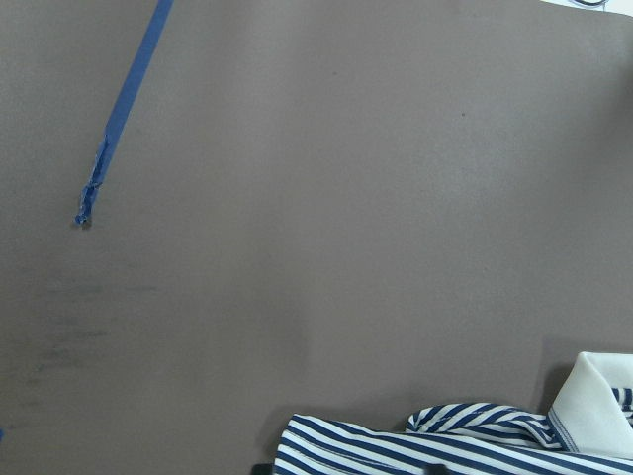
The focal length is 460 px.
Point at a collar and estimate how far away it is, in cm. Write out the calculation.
Pixel: (587, 420)
Endpoints: (590, 352), (590, 452)
Size in the image = 452 - 352 = 100 px
Real size ~ 5.0 cm
Distance = focal length * real size / size in the image = 460 * 5.0 / 100 = 23.0 cm
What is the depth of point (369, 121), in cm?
29.6
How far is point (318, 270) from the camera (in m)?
0.26
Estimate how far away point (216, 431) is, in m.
0.22
